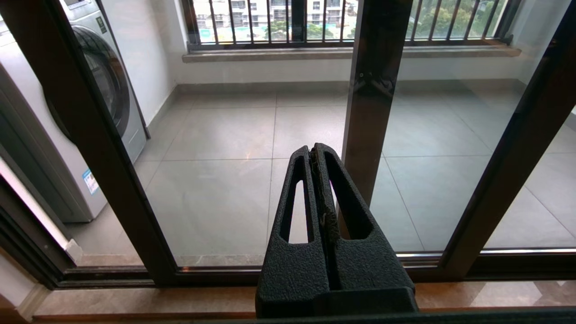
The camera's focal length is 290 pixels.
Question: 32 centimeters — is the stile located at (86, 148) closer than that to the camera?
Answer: No.

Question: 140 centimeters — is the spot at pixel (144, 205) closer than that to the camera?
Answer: Yes.

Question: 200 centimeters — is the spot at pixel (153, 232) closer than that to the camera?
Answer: Yes.

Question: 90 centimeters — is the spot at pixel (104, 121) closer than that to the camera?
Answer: Yes.

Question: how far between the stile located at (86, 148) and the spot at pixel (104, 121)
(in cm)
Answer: 9.7 centimeters.

